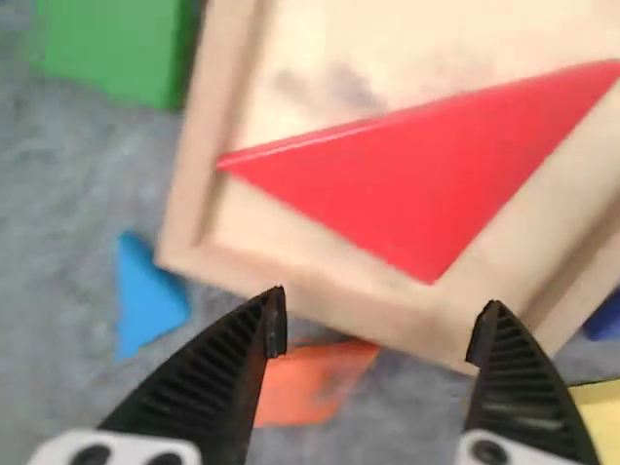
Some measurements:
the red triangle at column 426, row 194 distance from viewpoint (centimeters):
12
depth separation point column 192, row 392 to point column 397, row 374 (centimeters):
7
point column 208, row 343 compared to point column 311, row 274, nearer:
point column 208, row 343
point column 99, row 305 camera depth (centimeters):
16
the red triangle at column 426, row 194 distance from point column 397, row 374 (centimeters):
7
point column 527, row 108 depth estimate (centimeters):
10
